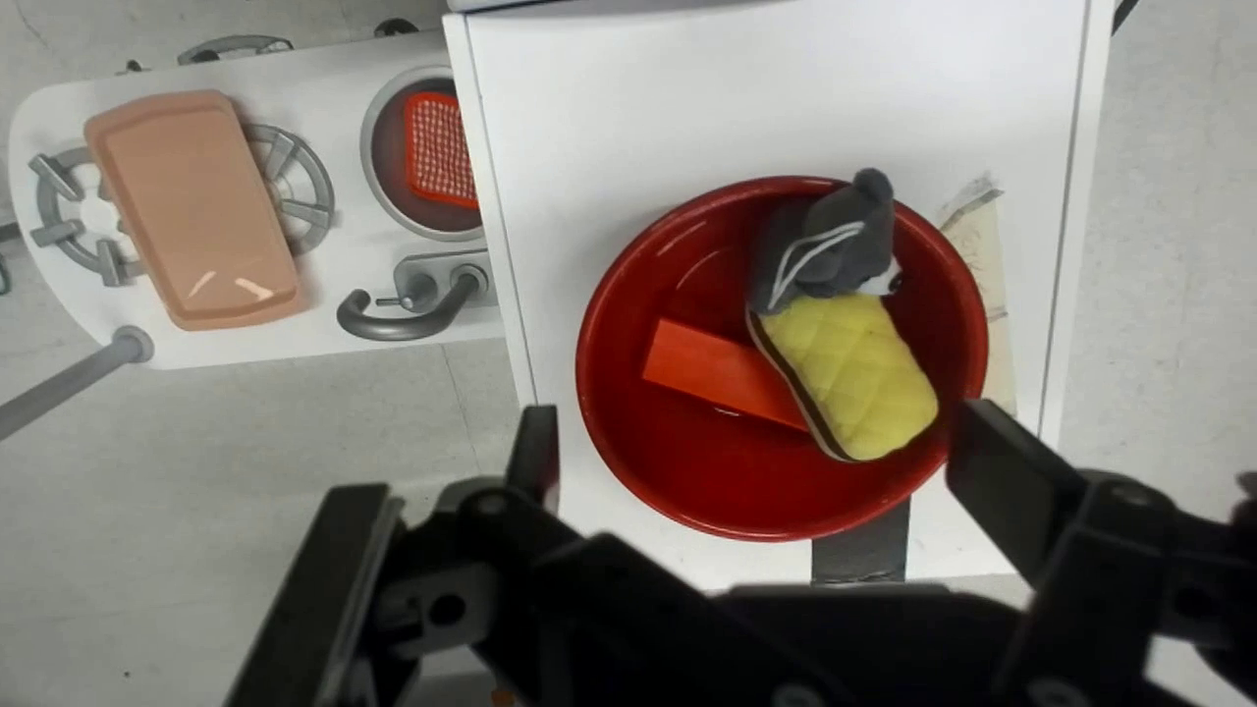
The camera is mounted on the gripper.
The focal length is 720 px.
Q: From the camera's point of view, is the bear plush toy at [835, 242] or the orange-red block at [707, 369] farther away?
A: the orange-red block
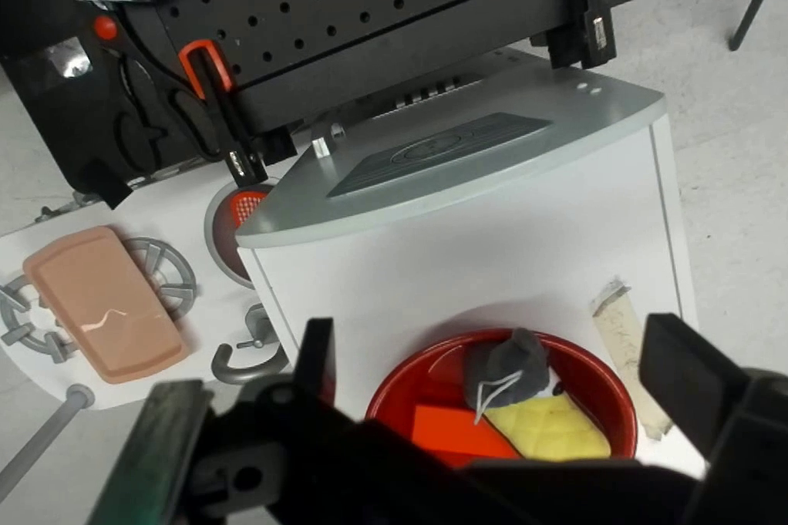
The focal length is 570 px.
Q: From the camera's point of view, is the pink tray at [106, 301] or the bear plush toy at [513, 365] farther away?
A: the pink tray
